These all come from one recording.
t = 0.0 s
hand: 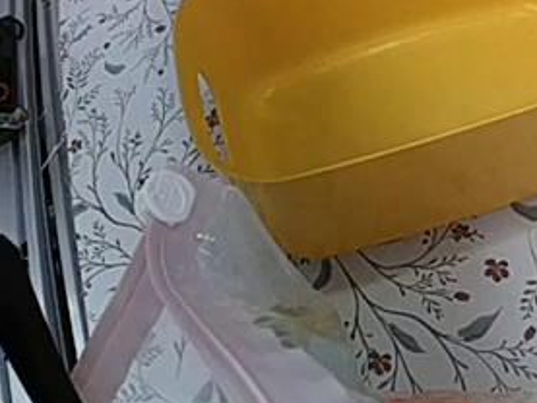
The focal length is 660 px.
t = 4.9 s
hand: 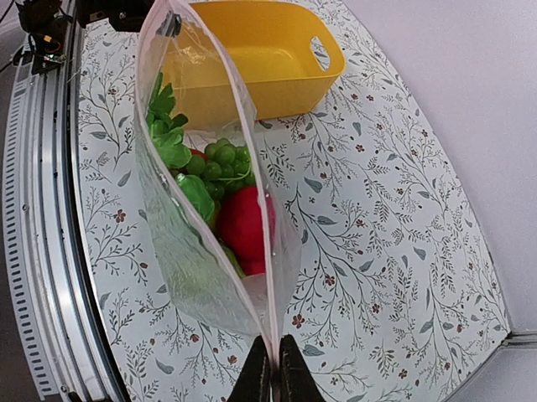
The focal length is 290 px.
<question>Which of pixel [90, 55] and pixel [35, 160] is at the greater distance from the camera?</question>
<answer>pixel [90, 55]</answer>
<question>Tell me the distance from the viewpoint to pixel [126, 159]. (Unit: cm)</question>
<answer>approximately 40.0 cm</answer>
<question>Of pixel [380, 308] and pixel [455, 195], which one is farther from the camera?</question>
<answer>pixel [455, 195]</answer>
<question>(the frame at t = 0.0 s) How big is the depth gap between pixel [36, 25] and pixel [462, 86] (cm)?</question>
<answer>approximately 21.7 cm</answer>
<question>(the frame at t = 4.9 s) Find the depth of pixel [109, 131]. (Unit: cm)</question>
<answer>approximately 40.9 cm</answer>
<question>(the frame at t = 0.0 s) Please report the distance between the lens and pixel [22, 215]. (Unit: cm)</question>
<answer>approximately 53.3 cm</answer>
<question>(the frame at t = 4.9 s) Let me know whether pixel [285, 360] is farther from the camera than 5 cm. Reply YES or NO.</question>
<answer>YES</answer>
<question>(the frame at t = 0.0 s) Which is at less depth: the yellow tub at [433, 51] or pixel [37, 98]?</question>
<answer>the yellow tub at [433, 51]</answer>
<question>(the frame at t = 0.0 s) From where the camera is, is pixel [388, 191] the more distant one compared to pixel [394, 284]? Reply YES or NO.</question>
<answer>NO</answer>
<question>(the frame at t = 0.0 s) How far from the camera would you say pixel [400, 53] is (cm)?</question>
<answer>approximately 51.7 cm</answer>
